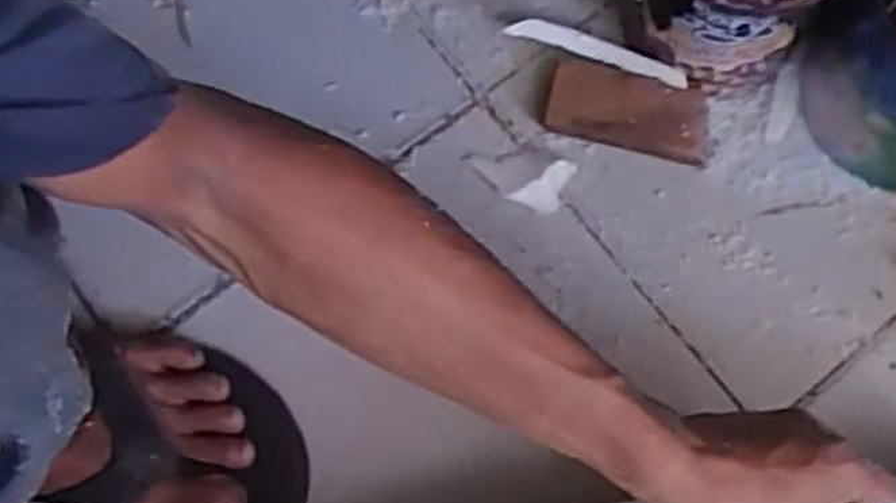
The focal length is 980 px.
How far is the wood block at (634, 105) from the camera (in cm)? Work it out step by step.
Edges: (546, 92), (706, 131)
Real size ≈ 11.4 cm
Apparent size = √((706 - 546)² + (131 - 92)²) = 165 px
Distance from the camera = focal length × real size / apparent size = 980 × 11.4 / 165 = 67.7 cm
